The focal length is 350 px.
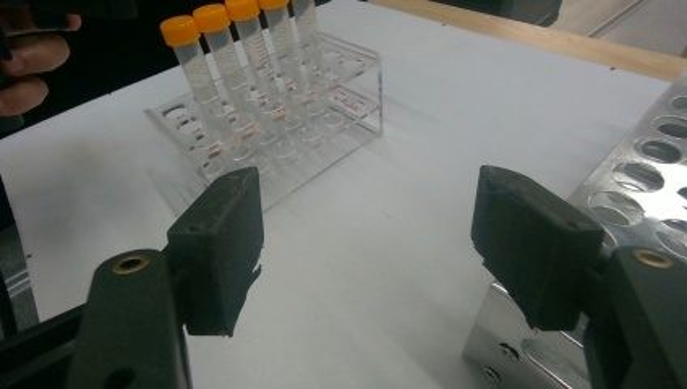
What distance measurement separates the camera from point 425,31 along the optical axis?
443 mm

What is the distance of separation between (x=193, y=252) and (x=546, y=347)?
0.398ft

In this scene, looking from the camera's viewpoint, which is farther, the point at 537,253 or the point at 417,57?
the point at 417,57

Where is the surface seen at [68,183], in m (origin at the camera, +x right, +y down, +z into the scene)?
(-0.244, -0.009, 0.311)

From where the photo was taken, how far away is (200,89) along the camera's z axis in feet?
0.79

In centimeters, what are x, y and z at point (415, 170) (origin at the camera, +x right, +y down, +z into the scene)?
(5.6, -1.8, 27.4)

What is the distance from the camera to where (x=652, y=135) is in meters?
0.17

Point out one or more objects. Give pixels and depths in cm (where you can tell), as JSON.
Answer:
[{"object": "clear rack", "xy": [324, 122]}, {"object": "tubes", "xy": [201, 75], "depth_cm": 23.4}]

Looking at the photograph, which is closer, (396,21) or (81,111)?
(81,111)

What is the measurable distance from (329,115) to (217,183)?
19.9cm

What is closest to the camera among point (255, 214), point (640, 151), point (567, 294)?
point (567, 294)

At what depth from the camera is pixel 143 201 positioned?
28.4 centimetres

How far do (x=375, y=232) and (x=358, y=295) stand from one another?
0.156 ft

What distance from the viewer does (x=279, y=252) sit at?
0.24 m

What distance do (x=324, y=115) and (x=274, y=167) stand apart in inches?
2.44

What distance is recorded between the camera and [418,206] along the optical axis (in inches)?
9.81

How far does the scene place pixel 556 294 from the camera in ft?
0.24

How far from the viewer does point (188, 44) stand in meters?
0.22
